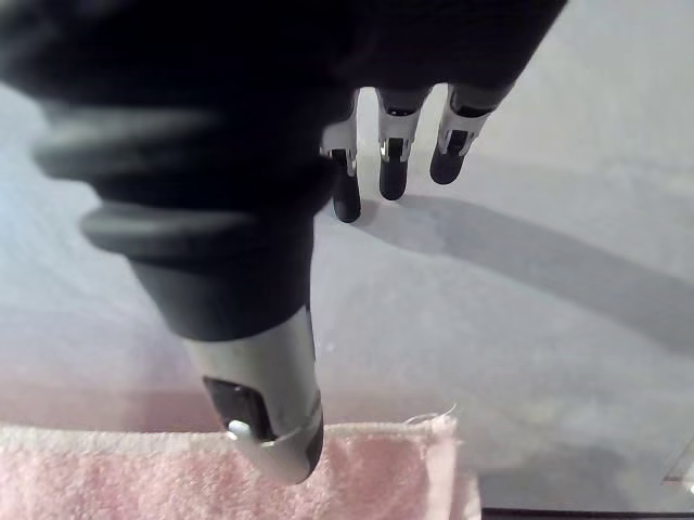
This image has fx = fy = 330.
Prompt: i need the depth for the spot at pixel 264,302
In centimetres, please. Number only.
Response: 5.7

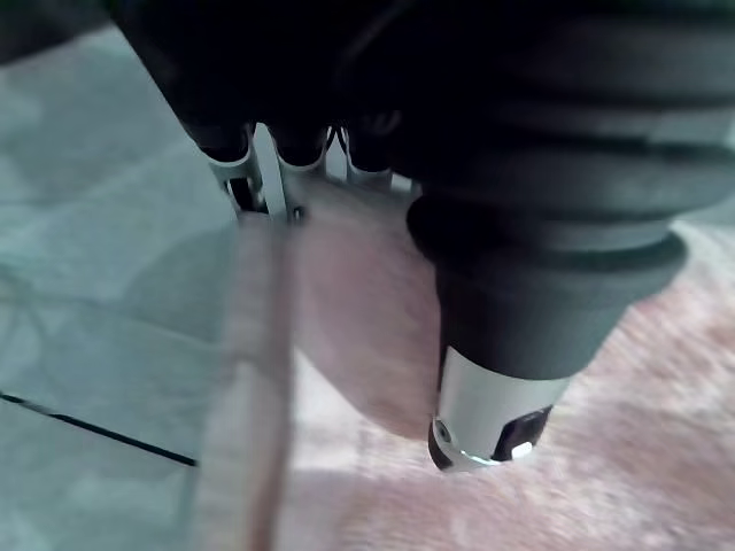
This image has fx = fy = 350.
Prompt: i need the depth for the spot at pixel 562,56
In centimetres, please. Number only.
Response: 4.5

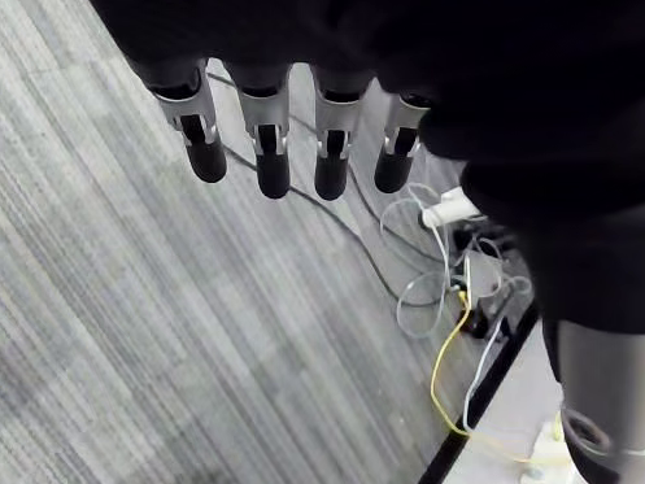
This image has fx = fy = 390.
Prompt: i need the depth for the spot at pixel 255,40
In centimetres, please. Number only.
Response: 7.6

